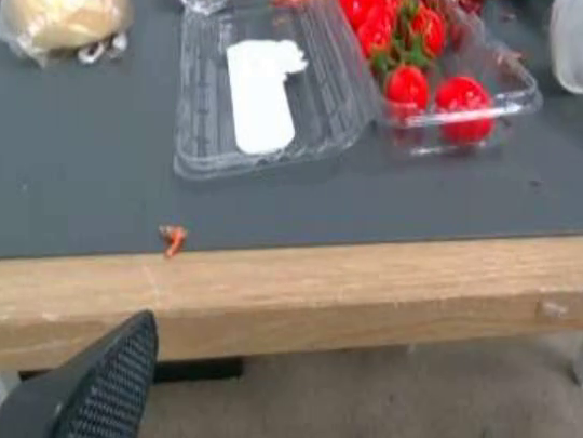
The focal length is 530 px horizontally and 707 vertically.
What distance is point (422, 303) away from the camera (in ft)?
0.75

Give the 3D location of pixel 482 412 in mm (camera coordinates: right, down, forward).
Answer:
(422, 321, 1116)

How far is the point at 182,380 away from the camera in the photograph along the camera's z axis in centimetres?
117.8

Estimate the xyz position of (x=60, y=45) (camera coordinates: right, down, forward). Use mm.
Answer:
(-160, -89, 381)

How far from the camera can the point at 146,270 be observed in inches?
9.41

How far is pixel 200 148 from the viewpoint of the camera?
30.4 centimetres

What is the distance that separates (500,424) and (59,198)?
3.479ft

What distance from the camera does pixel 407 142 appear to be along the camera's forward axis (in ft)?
0.98

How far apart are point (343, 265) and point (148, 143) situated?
0.447ft

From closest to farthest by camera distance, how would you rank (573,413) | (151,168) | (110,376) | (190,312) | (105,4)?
(110,376) → (190,312) → (151,168) → (105,4) → (573,413)

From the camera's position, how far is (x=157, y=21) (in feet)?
1.45

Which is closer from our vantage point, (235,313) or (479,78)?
(235,313)

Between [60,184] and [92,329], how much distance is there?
8.5 cm

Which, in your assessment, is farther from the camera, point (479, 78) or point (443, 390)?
point (443, 390)

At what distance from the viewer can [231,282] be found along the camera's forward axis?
23.4 cm

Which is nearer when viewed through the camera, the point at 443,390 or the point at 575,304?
the point at 575,304

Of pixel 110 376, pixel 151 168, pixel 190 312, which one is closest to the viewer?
pixel 110 376

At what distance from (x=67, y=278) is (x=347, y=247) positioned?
0.13 meters

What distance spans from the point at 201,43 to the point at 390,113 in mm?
174

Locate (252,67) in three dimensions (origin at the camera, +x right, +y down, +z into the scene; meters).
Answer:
(-0.027, -0.078, 0.372)

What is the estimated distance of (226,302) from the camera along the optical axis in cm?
22.6

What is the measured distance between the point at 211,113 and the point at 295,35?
0.10 metres

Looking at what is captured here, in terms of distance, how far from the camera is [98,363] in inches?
3.70
